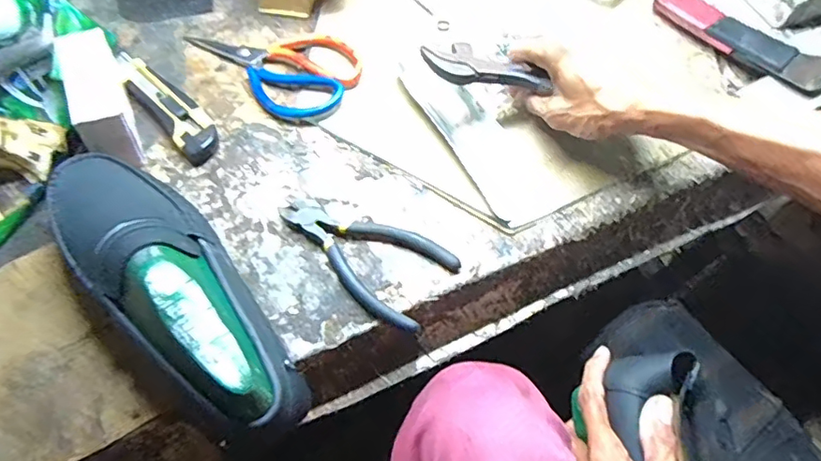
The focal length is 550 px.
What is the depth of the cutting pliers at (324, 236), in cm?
44.4
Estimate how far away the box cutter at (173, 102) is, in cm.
51.8
